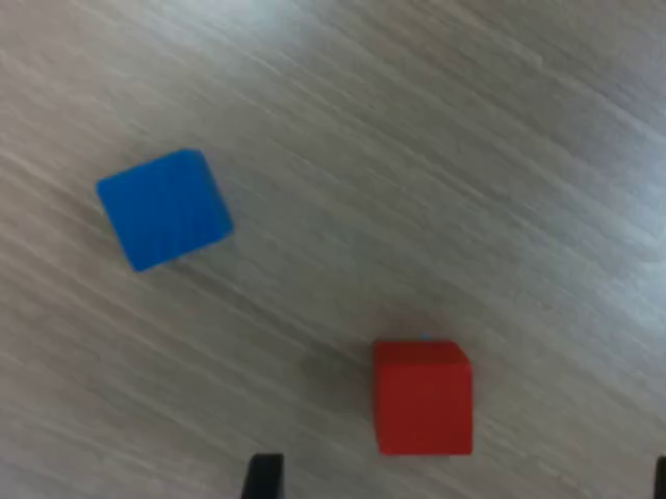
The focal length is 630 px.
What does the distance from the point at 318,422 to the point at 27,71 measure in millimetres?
134

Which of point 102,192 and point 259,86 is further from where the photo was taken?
point 259,86

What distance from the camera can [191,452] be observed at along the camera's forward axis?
0.199 metres

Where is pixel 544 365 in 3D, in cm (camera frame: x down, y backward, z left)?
(3.5, -19.8, -6.6)

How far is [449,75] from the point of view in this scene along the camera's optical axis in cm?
18.7

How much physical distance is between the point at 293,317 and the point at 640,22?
13.4 cm

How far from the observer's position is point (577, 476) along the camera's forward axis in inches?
8.00

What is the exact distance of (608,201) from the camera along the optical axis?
0.631 ft

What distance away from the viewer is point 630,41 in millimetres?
187

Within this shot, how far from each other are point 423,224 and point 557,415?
7.4 centimetres

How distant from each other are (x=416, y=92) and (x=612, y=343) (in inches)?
3.86

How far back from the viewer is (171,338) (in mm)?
194

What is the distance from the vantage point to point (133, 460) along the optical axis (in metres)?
0.199

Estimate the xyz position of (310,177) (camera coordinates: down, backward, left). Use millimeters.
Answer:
(-22, -189, 6)

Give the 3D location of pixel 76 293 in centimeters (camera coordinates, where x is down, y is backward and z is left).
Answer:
(1.3, -19.1, 7.6)

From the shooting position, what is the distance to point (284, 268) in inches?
7.57

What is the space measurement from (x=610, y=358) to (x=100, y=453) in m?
0.160

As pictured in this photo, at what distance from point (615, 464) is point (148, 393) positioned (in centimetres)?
14.8

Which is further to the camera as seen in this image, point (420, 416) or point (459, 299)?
point (459, 299)

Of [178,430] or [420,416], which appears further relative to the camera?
[178,430]

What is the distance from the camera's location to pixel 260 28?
18.4 cm
